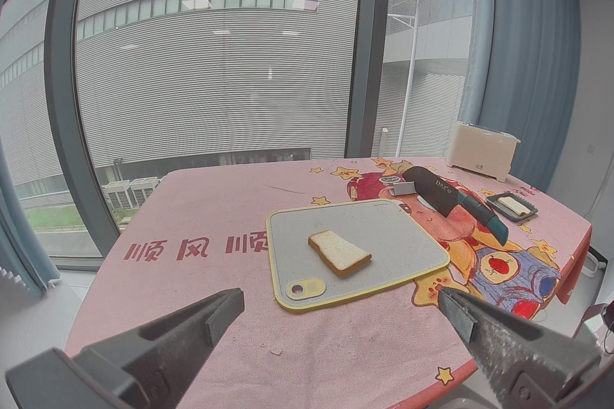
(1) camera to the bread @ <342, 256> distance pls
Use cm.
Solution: 27.0 cm
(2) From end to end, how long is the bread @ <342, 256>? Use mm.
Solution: 83 mm
